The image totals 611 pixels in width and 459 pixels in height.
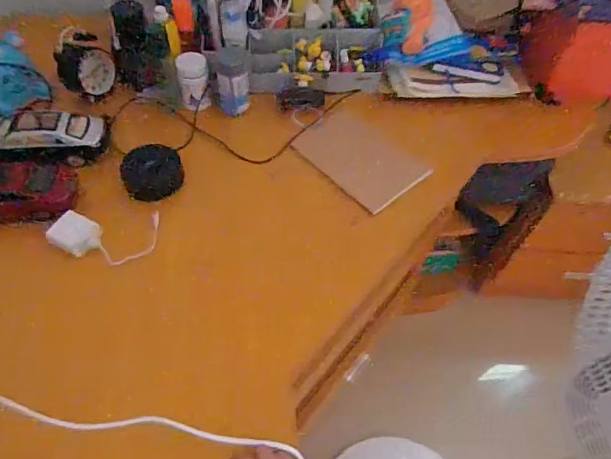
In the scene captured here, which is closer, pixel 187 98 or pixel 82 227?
pixel 82 227

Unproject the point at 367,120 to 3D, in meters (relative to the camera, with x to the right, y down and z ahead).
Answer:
(0.113, -0.200, 0.841)

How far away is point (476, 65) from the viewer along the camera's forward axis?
0.82 meters

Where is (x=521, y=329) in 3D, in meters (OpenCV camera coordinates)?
(0.514, 0.237, 1.110)

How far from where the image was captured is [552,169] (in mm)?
964

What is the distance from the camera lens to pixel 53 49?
728 millimetres

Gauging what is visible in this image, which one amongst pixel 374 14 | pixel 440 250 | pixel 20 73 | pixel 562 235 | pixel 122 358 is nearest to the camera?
pixel 122 358

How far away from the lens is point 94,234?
2.094 feet

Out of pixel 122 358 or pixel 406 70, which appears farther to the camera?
pixel 406 70

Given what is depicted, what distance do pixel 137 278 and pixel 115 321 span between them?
0.209 ft

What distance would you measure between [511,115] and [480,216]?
0.28m

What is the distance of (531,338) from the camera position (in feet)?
3.59

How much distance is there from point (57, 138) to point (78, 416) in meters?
0.39

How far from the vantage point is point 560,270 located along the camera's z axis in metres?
1.03

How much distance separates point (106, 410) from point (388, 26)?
0.75 meters

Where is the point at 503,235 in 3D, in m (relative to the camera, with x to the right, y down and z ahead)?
(0.467, 0.015, 1.096)

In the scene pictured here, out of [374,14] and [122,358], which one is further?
[374,14]

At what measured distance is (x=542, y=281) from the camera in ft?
3.48

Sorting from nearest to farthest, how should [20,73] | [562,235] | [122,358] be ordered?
[122,358], [20,73], [562,235]

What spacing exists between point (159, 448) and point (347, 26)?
0.70 metres

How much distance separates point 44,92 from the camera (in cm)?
75.2

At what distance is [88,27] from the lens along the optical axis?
0.74 m

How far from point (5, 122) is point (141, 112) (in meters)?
0.20
